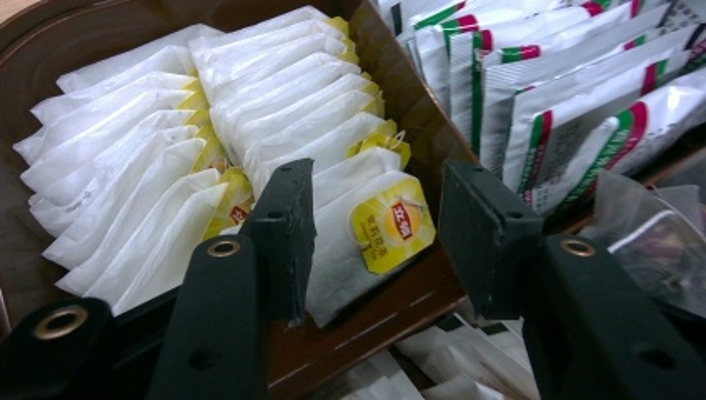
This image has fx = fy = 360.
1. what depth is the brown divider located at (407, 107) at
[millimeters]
133 millimeters
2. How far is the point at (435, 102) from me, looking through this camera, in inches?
4.7 inches
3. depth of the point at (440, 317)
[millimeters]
99 millimeters
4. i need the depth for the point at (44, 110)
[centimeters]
11.1 centimeters
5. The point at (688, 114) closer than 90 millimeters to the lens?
nope
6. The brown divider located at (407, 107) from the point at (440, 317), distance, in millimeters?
75 millimeters
